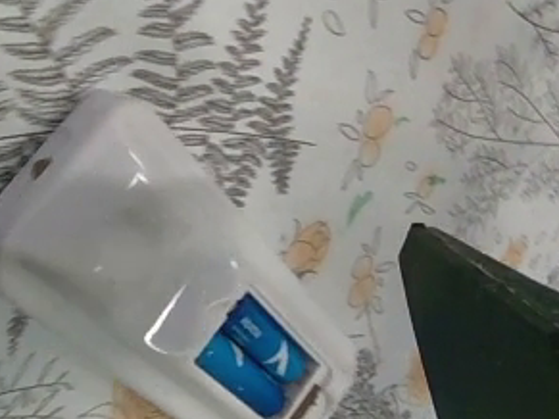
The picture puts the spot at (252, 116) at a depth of 19.4 centimetres.
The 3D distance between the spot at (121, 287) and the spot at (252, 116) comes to 5.9 centimetres.
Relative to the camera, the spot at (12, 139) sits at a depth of 14.7 centimetres.
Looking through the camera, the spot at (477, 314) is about 11.9 centimetres away.
